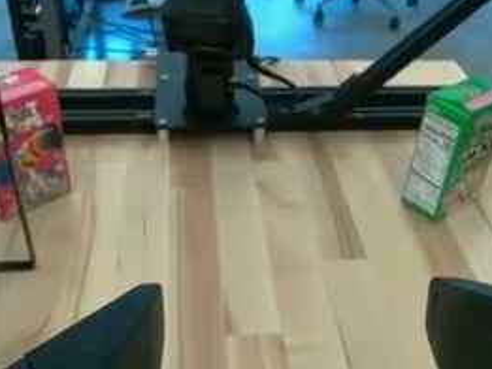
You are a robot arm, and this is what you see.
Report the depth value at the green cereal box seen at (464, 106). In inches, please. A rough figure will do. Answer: 21 inches.
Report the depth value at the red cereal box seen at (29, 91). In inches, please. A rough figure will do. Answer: 20 inches.
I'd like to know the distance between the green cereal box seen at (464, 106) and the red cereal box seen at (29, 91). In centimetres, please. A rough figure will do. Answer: 37 centimetres.
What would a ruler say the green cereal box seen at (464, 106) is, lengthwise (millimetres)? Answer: 137 millimetres.
